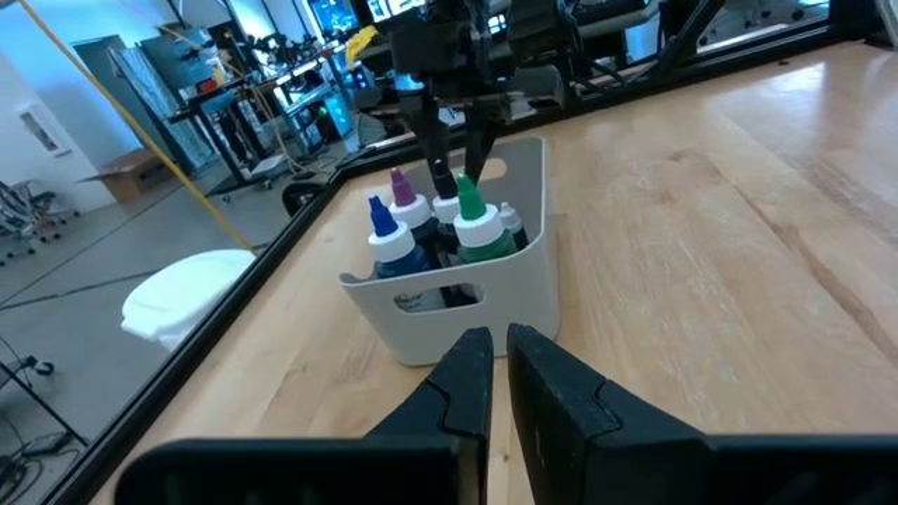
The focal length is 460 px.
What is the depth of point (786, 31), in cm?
61.5
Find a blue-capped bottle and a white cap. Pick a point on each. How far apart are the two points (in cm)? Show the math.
Blue-capped bottle: at (400, 257), depth ≈ 28.2 cm
White cap: at (479, 232), depth ≈ 25.9 cm
Difference across the image ≈ 4.9 cm
Depth difference = 28.2 − 25.9 = 2.3 cm
Straight-line distance = √(difference across the image² + depth difference²) = √(4.9² + 2.3²) = 5.4 cm
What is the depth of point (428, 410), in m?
0.065
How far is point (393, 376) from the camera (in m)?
0.323
